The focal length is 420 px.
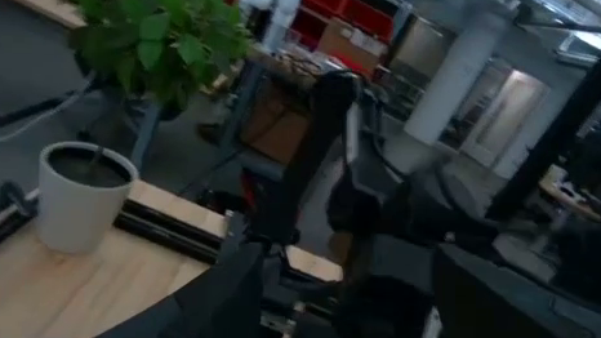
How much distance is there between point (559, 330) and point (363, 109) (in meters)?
0.507

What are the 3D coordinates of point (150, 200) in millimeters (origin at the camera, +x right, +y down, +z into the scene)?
(-313, 67, 879)

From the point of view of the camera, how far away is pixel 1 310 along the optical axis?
52.5 centimetres

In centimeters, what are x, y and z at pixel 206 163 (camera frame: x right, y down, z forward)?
(-69.6, -4.0, 314.9)

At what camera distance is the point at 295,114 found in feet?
9.065

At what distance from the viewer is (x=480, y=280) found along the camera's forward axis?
3.11 inches

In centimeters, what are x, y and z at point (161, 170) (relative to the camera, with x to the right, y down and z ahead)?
(-90.2, 1.5, 275.3)

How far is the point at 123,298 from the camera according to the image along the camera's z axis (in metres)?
0.628

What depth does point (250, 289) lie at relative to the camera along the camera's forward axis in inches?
3.53

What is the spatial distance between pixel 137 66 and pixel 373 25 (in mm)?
4353

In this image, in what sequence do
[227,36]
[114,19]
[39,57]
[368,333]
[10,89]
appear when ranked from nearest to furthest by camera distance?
[368,333] → [114,19] → [227,36] → [10,89] → [39,57]

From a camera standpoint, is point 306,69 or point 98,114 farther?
point 98,114

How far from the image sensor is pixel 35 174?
2198 mm

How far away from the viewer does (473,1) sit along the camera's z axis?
5276mm

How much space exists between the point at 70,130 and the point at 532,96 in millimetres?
5222

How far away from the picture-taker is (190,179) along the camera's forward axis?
2.818 metres

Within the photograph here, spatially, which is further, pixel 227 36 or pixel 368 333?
pixel 227 36

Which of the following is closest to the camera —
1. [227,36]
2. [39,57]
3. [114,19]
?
[114,19]

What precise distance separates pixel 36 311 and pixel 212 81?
0.379 metres

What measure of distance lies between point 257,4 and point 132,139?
130.0cm

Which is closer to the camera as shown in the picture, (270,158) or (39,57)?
(270,158)

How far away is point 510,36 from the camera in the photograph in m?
5.369

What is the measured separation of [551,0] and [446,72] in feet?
4.963
